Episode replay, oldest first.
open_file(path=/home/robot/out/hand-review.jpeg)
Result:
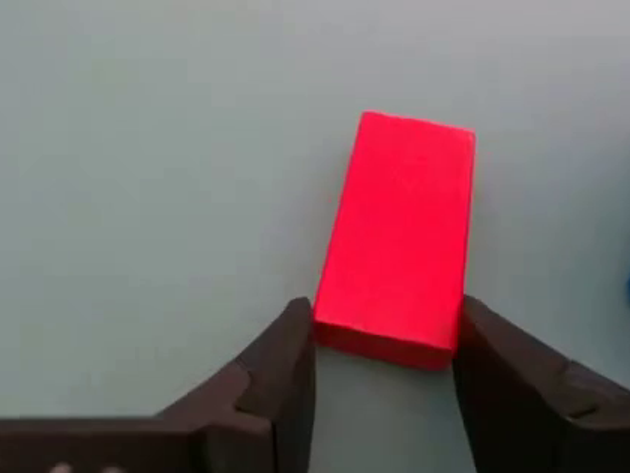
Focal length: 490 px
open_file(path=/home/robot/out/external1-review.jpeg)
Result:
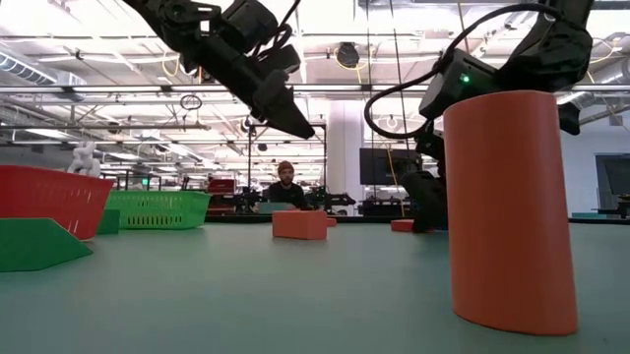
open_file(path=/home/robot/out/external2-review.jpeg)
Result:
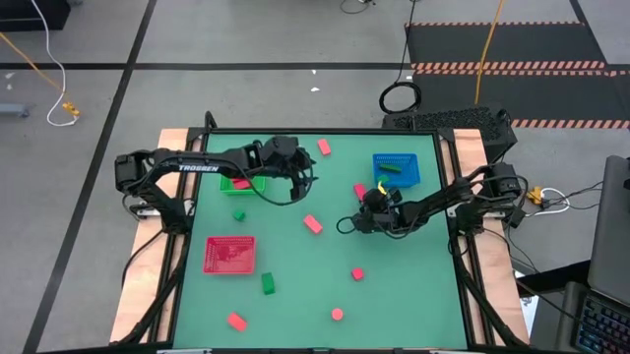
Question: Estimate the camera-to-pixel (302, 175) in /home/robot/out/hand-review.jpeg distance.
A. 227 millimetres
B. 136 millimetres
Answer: B.

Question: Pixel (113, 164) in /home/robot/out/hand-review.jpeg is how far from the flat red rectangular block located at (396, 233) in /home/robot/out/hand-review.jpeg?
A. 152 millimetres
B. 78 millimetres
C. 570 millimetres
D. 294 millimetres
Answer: B.

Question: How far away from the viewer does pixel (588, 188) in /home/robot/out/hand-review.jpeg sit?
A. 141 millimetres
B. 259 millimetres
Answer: A.

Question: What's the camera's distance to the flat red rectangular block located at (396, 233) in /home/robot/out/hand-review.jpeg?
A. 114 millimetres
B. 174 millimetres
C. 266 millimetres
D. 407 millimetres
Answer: A.

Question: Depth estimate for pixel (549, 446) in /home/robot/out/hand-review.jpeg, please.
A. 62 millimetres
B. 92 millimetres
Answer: A.

